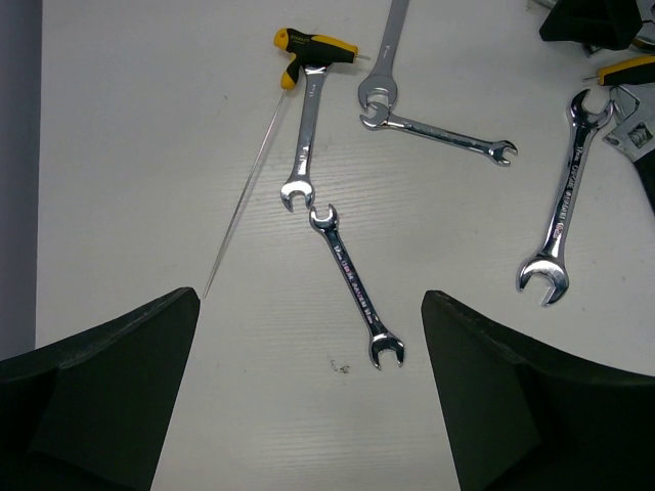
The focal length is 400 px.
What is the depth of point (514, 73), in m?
0.341
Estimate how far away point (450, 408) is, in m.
0.119
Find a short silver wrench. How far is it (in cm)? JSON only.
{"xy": [383, 120], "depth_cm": 34.9}
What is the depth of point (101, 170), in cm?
37.8
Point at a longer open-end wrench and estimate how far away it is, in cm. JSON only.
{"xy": [299, 184], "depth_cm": 35.1}
